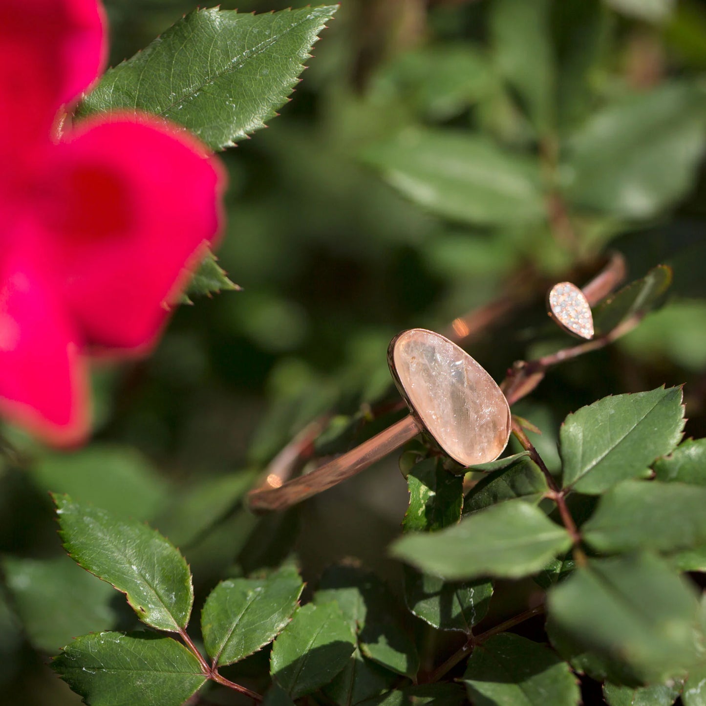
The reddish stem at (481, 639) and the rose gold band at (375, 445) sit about 2.8 cm from each other.
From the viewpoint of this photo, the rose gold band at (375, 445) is 13.5 cm away.
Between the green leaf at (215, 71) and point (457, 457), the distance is 6.5 cm.
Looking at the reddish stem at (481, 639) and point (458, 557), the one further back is the reddish stem at (481, 639).
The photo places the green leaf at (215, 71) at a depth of 14.6 cm.
